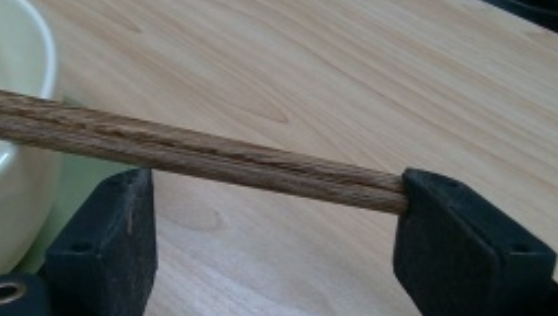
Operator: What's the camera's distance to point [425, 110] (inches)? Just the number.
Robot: 9.3
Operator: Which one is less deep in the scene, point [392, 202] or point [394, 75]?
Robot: point [392, 202]
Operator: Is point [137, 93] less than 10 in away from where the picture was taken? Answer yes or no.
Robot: yes
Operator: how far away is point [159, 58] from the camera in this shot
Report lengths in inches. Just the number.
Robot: 9.4
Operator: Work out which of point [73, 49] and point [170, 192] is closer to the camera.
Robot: point [170, 192]
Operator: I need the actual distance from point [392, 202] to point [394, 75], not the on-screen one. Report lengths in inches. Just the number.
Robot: 6.5
